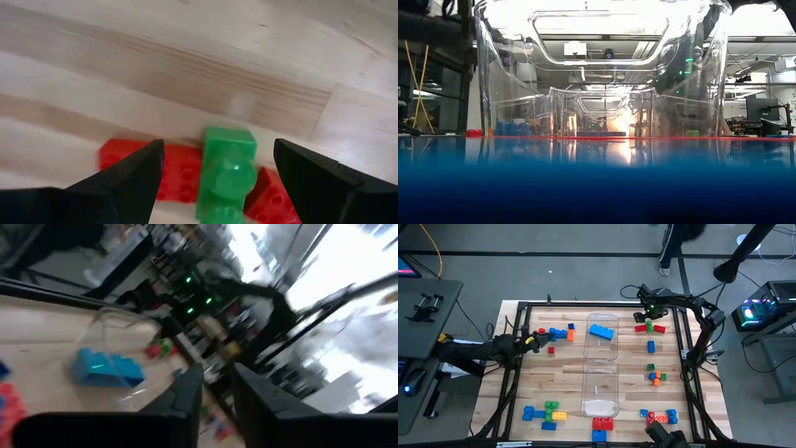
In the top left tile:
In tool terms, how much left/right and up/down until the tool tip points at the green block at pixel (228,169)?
right 4 millimeters, down 15 millimeters
